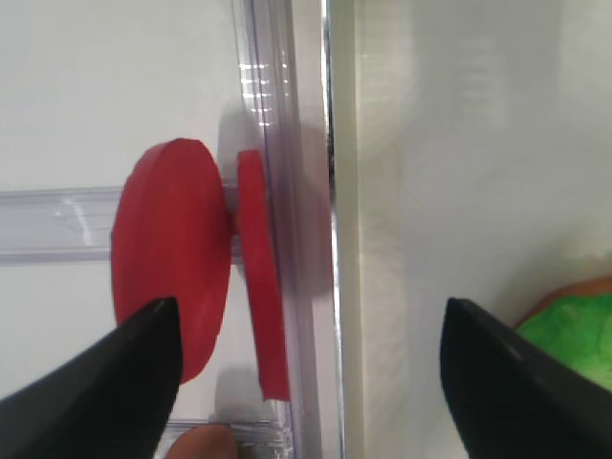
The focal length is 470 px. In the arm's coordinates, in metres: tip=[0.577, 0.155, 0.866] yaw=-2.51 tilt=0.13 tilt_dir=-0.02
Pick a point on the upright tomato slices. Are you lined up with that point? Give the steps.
Upright tomato slices: at (172, 254)
Where the gripper would land: (327, 216)
Offset right in the image ≈ -0.044 m
Offset up in the image ≈ 0.008 m (measured in the arm's xy plane; from this camera angle, the point appears below the landing spot)
Image right, in the arm's axes = (cos(yaw), sin(yaw)) = (cos(-2.51), sin(-2.51)) = (-0.807, -0.590)
Image up, in the arm's axes = (-sin(yaw), cos(yaw)) = (0.590, -0.807)
Move = offset right * image right + offset up * image up = -0.044 * (-0.807, -0.590) + 0.008 * (0.590, -0.807) = (0.040, 0.020) m
Target = tip + move = (0.577, 0.155) + (0.040, 0.020) = (0.617, 0.175) m
Length of the move = sqrt(0.040^2 + 0.020^2) = 0.045 m
Lined up (within 0.02 m)? 0.045 >= 0.02, so no
